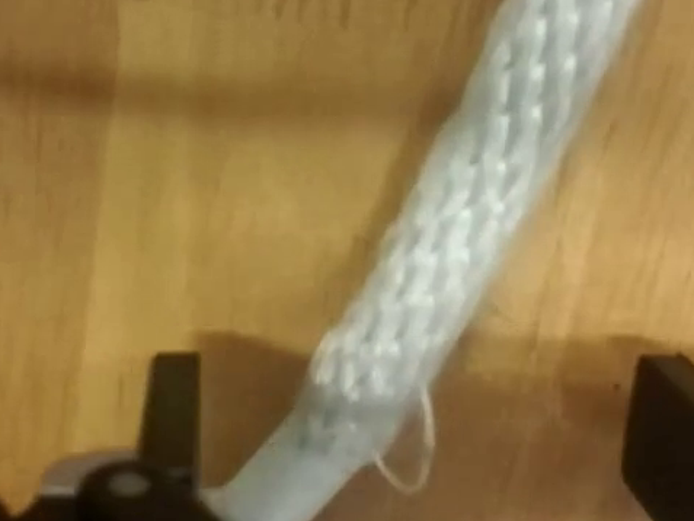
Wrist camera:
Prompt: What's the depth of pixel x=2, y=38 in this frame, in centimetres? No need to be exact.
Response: 16

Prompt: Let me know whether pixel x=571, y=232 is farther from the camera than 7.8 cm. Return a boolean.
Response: true

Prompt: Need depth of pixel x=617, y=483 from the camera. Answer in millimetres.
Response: 180

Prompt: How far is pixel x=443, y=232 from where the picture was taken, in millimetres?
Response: 159

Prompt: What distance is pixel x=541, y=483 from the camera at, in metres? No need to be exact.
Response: 0.18

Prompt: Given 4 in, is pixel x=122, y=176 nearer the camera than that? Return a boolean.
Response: false

